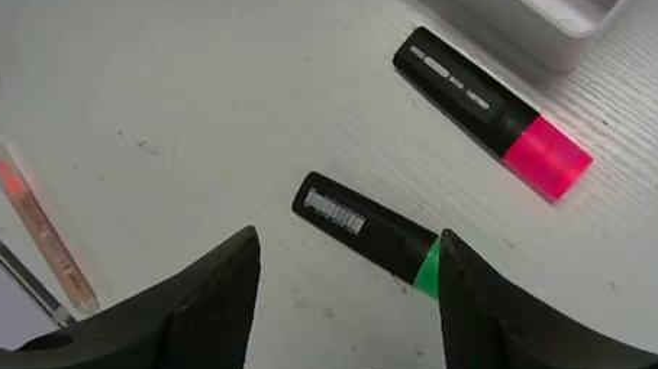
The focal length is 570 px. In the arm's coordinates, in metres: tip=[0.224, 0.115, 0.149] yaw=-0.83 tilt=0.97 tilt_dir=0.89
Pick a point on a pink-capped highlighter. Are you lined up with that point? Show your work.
Pink-capped highlighter: pixel (502, 122)
Spot straight below the gripper: (415, 230)
Error right in the image ~ 0.040 m
Error up in the image ~ 0.050 m
Image right, in the arm's axes = (cos(yaw), sin(yaw)) = (cos(-0.83), sin(-0.83)) = (0.675, -0.738)
Image up, in the arm's axes = (-sin(yaw), cos(yaw)) = (0.738, 0.675)
Move = error right * image right + error up * image up = 0.040 * (0.675, -0.738) + 0.050 * (0.738, 0.675) = (0.064, 0.004) m
Target = tip + move = (0.224, 0.115) + (0.064, 0.004) = (0.288, 0.119) m
Distance to move = sqrt(0.064**2 + 0.004**2) = 0.064 m
Lined up (within 0.02 m)? 0.064 >= 0.02, so no
